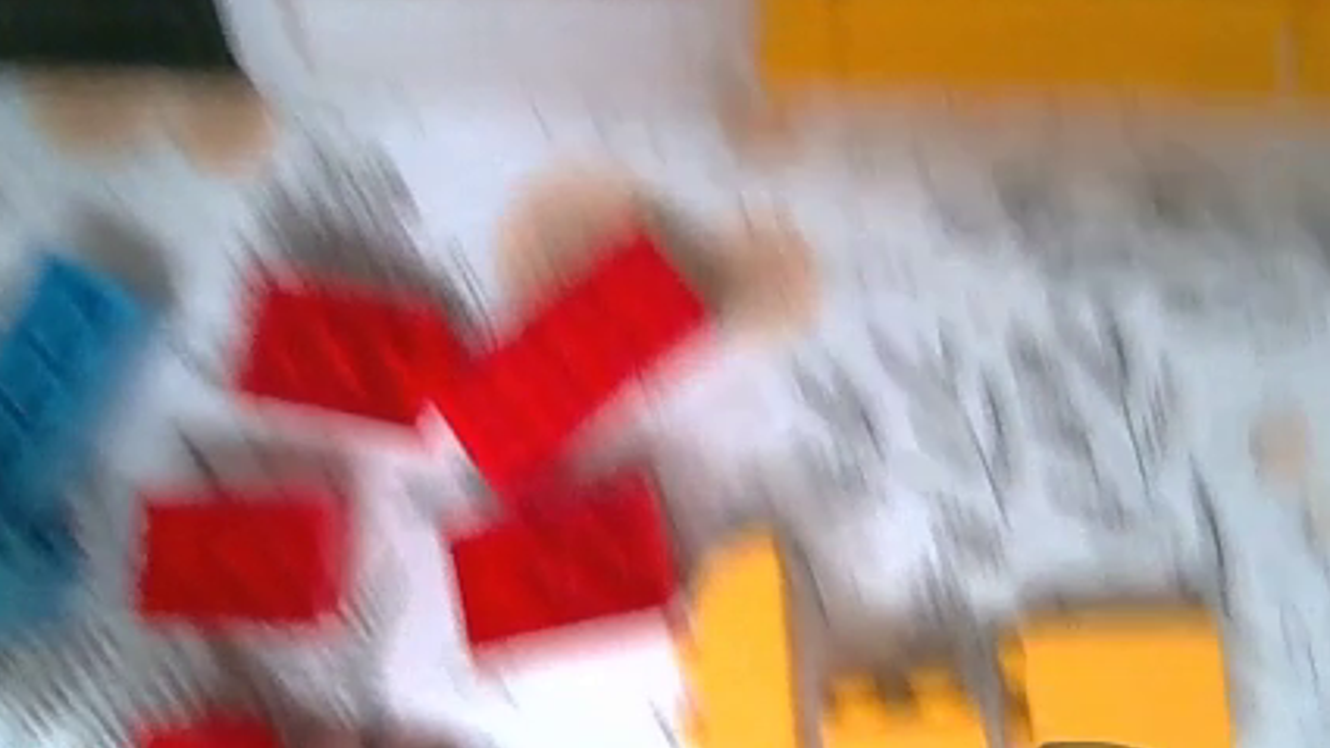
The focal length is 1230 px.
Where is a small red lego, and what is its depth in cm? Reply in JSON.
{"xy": [524, 402], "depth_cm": 28.0}
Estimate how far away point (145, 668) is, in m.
0.309
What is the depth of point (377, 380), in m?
0.291
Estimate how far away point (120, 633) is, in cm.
31.2
